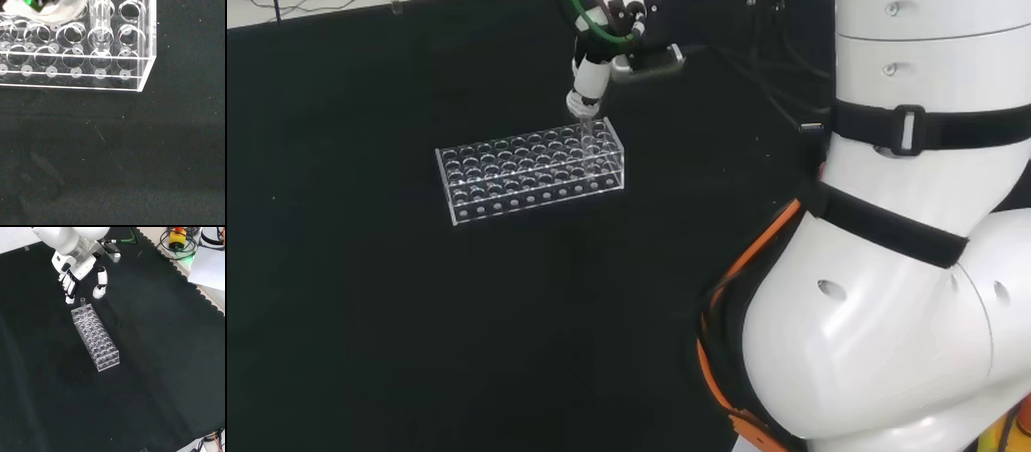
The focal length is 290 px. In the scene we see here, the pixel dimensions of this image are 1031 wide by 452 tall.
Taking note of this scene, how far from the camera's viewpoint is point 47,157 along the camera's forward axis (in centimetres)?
25.7

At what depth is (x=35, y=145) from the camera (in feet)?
0.851

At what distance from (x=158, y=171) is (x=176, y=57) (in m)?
0.115

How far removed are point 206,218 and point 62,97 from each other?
16.7cm

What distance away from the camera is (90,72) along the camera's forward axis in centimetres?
27.9

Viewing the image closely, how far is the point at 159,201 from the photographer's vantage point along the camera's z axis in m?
0.252

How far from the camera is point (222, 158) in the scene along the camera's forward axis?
0.266 m

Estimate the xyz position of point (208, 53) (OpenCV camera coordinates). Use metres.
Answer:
(0.096, -0.059, 0.295)

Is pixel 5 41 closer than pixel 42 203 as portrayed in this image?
No

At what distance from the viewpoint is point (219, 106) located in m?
0.280

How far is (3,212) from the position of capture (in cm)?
24.2

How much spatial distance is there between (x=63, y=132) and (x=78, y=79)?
0.054 metres

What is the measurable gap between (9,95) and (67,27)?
0.287 ft

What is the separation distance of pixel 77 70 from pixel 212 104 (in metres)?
0.134

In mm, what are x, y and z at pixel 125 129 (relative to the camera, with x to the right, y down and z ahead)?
(12, 16, 268)

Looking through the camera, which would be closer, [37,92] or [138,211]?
[138,211]

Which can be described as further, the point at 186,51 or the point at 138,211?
the point at 186,51

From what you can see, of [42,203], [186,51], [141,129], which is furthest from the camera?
[186,51]

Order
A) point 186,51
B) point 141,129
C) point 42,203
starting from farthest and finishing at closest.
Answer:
1. point 186,51
2. point 141,129
3. point 42,203

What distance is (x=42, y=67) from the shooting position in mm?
277

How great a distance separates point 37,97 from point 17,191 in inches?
3.46

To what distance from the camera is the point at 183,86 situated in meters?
0.283

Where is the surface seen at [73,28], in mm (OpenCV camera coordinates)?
(-38, -83, 283)
